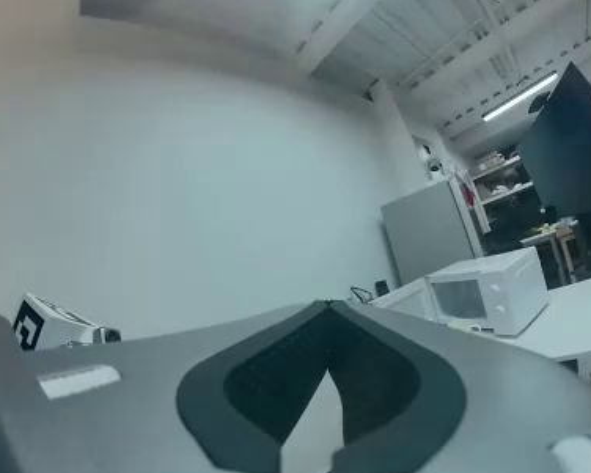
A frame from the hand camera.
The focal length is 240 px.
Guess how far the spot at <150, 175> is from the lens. About 1.044 m
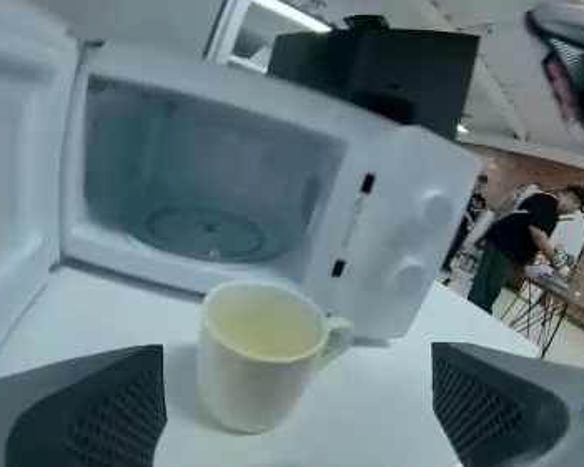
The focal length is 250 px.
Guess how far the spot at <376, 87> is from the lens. About 1.042 m
